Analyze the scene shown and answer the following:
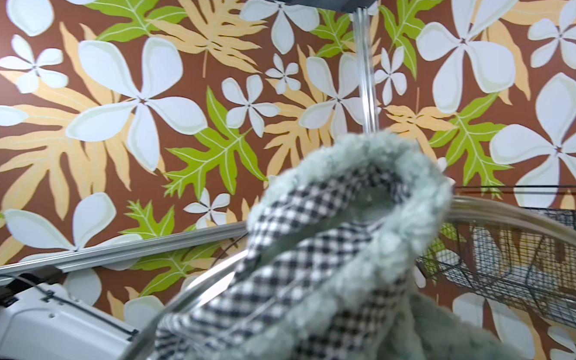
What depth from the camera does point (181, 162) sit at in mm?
691

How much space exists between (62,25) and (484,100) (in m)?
0.837

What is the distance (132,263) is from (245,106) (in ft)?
1.378

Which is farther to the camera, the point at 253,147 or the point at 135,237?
the point at 253,147

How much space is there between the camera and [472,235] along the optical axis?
615 mm

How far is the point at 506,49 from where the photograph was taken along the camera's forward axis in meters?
0.516

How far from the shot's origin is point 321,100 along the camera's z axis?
0.842m

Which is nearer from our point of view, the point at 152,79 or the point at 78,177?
the point at 78,177

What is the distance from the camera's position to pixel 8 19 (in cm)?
59.0

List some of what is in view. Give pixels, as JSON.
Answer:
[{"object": "cloth", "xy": [350, 298]}]

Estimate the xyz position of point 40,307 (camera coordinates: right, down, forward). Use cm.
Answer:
(-24.5, 12.0, 30.9)

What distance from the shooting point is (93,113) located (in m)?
0.631

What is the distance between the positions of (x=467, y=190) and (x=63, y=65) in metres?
0.863

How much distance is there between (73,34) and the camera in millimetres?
624

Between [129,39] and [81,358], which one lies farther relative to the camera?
[129,39]

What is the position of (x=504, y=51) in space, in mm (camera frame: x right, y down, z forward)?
(404, -222, 518)

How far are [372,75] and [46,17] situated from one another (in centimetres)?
75.8

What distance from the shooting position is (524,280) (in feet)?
1.698
